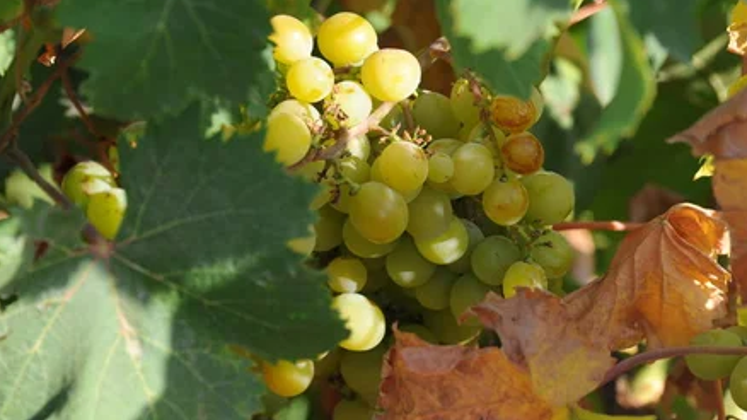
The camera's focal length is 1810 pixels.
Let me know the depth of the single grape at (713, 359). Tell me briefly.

The single grape at (713, 359) is at a depth of 57.4 cm.

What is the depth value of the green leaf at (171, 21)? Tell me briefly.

The distance between the lens and the green leaf at (171, 21) is 50.5 cm.

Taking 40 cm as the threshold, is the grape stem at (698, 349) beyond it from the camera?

Yep

